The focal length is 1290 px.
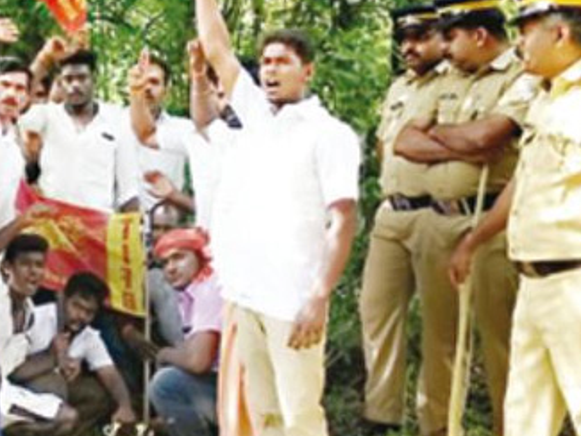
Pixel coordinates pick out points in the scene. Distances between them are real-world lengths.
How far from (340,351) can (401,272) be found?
1.18m

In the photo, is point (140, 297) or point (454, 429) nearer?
point (454, 429)

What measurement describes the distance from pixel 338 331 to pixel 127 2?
2.15 meters

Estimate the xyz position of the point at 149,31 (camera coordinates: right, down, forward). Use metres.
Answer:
(-0.74, -0.97, 6.71)

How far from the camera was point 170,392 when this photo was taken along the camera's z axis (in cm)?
596

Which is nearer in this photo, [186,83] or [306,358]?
[306,358]

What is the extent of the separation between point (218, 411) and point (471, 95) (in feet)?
5.94

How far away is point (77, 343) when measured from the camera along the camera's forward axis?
6.46 meters

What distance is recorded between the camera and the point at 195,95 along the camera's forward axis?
635 centimetres

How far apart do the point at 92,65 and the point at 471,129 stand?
2.29m

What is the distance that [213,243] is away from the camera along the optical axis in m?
5.22

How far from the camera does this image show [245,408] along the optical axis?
5425mm

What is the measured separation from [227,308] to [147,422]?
1324mm

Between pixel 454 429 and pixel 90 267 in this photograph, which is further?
pixel 90 267

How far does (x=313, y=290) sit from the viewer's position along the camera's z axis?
478 cm

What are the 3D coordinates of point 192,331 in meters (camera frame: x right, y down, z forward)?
(-0.47, 0.54, 6.14)

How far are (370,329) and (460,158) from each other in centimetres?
115

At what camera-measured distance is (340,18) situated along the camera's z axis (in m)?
6.77

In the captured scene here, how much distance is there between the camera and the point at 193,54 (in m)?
6.15

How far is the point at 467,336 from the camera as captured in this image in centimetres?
561

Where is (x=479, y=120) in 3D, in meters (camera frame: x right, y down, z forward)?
(0.81, -0.42, 5.60)
